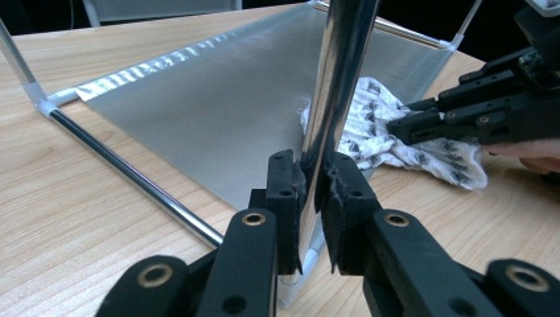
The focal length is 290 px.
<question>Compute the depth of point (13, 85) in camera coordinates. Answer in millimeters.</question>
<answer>270 mm</answer>
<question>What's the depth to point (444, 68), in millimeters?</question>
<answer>402 mm</answer>
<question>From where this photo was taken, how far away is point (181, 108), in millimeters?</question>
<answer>269 mm</answer>
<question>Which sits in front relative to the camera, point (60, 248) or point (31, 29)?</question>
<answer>Point (60, 248)</answer>
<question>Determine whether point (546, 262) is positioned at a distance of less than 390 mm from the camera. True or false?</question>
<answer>True</answer>
